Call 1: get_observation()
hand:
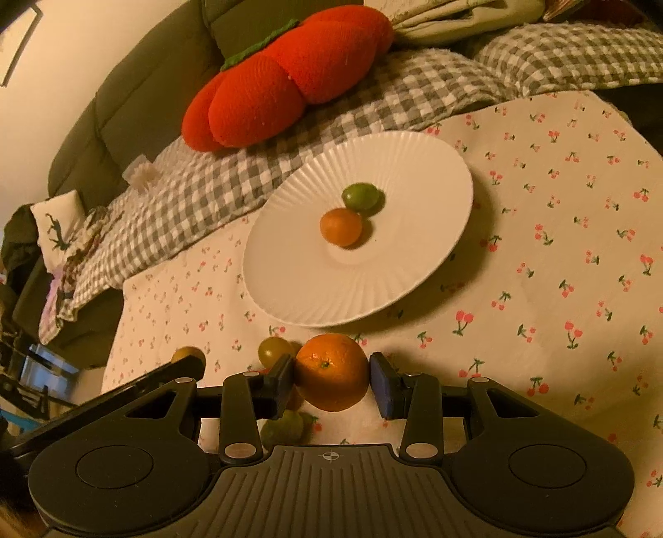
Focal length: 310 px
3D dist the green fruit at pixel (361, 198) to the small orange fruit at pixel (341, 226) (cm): 3.5
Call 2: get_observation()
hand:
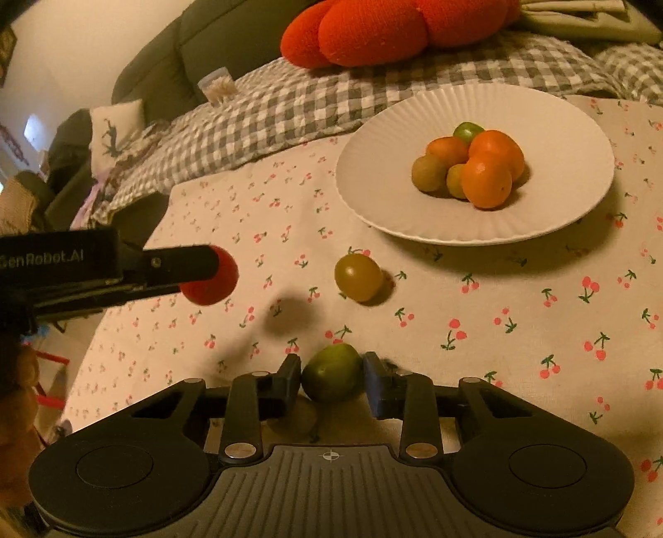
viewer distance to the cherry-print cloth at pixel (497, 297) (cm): 15.7
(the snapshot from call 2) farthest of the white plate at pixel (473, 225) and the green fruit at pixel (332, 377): white plate
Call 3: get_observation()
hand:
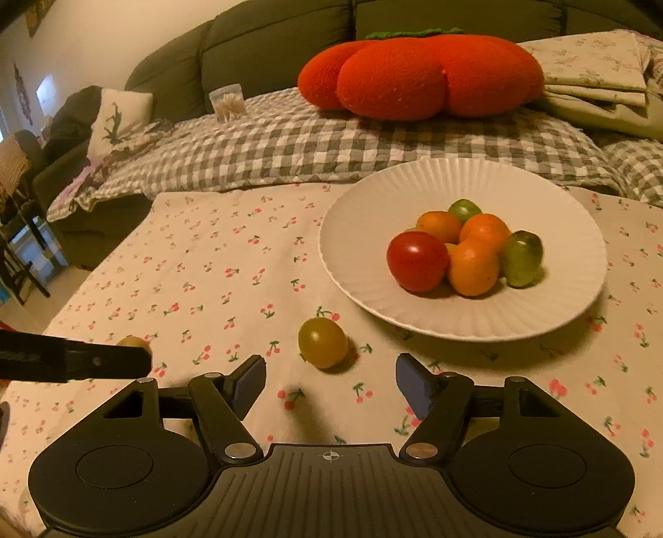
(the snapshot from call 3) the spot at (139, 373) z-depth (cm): 14.0
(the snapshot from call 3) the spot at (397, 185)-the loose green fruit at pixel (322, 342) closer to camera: loose green fruit at pixel (322, 342)
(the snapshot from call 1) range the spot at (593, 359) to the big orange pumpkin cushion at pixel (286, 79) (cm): 39.2
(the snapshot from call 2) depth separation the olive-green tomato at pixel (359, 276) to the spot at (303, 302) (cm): 3.2
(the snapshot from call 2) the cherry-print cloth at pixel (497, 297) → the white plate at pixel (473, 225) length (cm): 4.3
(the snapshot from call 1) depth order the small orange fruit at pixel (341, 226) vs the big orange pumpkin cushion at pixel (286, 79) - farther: big orange pumpkin cushion
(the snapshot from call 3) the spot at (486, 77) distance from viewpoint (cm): 24.8
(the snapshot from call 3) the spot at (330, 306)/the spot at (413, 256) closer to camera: spot at (413, 256)
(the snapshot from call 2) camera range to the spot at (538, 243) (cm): 16.1
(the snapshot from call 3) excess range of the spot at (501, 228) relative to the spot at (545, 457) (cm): 14.0
